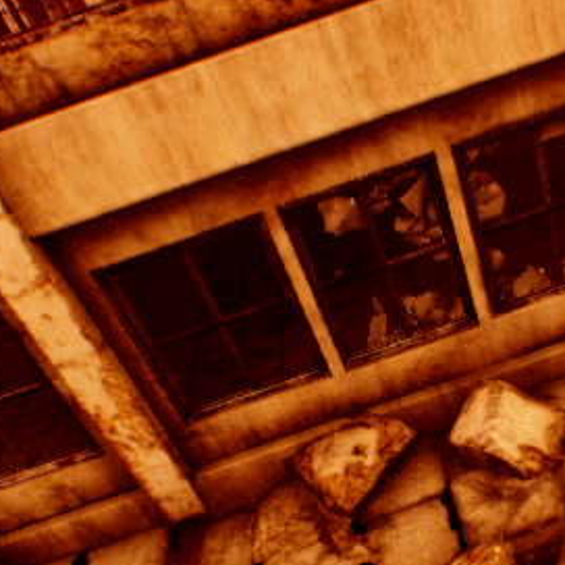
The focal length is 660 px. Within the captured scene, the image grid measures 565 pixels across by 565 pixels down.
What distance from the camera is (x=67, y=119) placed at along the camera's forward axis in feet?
16.3

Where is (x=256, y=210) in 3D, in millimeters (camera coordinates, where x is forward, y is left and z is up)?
(5306, 144, 495)

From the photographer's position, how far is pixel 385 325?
7.26 meters

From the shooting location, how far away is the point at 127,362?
19.1 feet

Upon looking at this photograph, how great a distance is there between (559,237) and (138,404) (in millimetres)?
4987

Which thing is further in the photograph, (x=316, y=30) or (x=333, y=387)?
(x=333, y=387)

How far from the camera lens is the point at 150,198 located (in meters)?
5.15

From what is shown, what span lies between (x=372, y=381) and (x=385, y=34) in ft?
9.12

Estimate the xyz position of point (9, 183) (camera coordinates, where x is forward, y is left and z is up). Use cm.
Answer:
(513, 176, 59)

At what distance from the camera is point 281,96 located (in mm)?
4866

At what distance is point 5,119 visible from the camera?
5092 millimetres

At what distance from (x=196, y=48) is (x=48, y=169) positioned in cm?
128

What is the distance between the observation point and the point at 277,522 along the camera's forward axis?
5.72 metres

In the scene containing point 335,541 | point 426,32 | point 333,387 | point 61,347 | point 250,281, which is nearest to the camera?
point 426,32

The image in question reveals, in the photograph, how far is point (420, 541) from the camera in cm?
487

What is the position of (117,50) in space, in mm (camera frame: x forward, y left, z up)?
(4912, 984, 1425)

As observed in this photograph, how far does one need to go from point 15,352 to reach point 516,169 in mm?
7901

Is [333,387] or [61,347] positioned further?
[333,387]

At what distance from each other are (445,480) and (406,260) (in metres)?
1.88

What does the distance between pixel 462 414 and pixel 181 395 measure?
2461 mm

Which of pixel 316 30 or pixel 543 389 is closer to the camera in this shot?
pixel 316 30

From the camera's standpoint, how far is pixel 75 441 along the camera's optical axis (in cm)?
760

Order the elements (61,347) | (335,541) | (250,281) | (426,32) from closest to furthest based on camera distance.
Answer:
1. (426,32)
2. (335,541)
3. (61,347)
4. (250,281)
